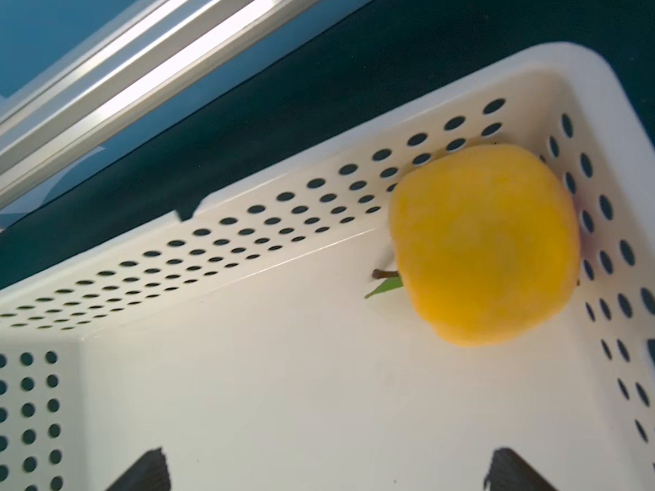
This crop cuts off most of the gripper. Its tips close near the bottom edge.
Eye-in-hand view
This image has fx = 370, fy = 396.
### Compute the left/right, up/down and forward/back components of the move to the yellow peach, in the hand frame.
Getting the fingertips onto the yellow peach requires moving 5.7 cm right, 3.4 cm up and 5.9 cm forward.

